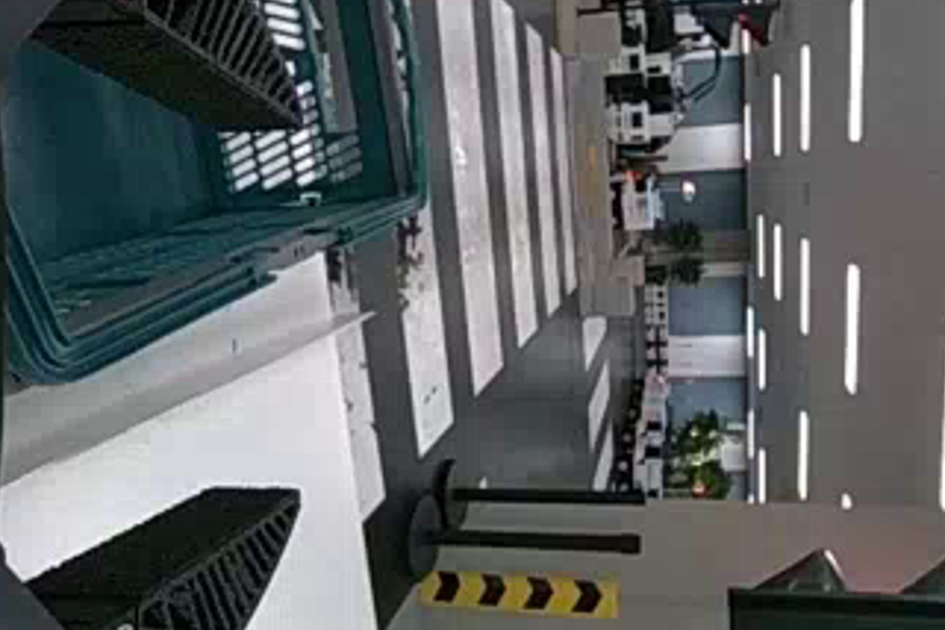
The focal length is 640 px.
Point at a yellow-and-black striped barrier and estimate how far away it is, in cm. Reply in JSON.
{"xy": [454, 590], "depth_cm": 251.8}
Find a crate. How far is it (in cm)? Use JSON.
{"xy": [316, 186], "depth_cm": 44.0}
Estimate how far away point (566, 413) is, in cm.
576.8
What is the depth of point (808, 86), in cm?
759.0
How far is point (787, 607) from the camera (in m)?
1.595
